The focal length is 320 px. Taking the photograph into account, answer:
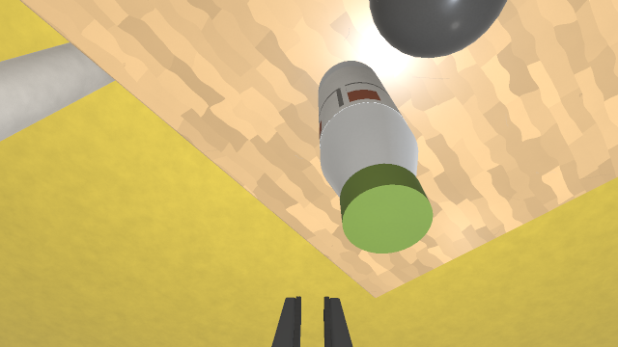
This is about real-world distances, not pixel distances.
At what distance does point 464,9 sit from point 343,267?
247 mm

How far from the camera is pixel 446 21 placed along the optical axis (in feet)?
0.460

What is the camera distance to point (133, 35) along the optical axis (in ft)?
0.673

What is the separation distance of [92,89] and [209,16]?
1.680ft

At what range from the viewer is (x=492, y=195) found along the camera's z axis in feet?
0.879

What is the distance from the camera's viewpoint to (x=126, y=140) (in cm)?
98.3

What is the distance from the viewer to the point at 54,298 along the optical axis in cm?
140.2

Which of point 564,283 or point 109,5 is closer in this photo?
point 109,5

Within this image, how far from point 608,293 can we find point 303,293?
1.280m

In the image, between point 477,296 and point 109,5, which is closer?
point 109,5

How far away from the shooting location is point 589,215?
1113mm

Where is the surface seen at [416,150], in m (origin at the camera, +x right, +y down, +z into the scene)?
(0.045, -0.009, 0.133)

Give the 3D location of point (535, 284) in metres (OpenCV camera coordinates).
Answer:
(0.933, 0.460, 1.309)

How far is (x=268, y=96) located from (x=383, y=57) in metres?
0.083

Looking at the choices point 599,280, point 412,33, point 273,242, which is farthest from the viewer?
point 599,280

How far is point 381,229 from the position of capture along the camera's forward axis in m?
0.108

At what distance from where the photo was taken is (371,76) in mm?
184
